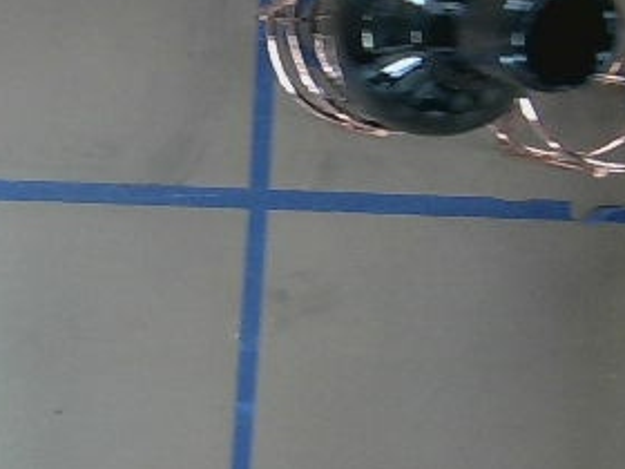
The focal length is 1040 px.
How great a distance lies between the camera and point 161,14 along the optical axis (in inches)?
19.03

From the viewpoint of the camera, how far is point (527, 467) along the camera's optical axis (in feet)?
1.779

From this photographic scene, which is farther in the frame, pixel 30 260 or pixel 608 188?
pixel 608 188

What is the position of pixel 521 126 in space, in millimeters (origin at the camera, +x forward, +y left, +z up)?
(517, -99, 52)

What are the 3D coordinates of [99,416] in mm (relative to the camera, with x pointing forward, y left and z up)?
(504, 104, -90)

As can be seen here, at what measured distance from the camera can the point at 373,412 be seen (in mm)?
526

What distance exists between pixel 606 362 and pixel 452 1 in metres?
0.281

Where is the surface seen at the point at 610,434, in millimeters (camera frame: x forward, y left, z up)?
(547, -146, -99)

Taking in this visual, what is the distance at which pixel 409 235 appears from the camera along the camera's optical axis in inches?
20.35

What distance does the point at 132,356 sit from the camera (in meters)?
0.502

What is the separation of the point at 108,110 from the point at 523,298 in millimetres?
222

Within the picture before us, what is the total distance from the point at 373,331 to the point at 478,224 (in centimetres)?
7.3

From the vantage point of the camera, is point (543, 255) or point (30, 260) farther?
point (543, 255)

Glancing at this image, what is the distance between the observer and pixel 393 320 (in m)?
0.521

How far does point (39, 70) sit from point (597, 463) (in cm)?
33.7

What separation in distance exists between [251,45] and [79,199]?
110 millimetres

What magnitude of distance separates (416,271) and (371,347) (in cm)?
4.3

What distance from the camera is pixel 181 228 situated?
0.498 metres

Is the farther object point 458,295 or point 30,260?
point 458,295

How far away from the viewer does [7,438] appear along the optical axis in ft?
1.632

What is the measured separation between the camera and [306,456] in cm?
52.3
